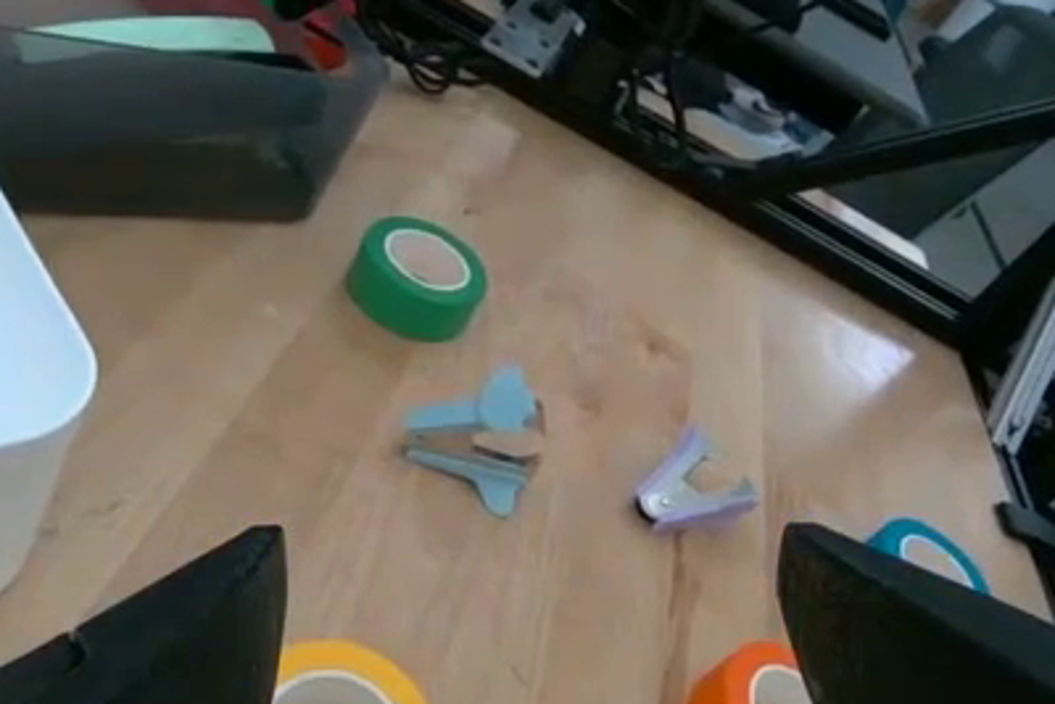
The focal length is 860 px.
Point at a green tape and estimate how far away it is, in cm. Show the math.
Pixel: (418, 272)
Endpoints: (359, 250), (475, 308)
Apparent size = √((475 − 359)² + (308 − 250)²) = 130 px
Real size ≈ 5.9 cm
Depth = focal length × real size / apparent size = 860 × 5.9 / 130 = 39.0 cm
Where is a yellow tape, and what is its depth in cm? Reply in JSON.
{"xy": [346, 684], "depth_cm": 24.0}
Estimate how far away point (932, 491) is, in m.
0.495
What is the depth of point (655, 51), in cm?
62.9
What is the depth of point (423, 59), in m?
0.583
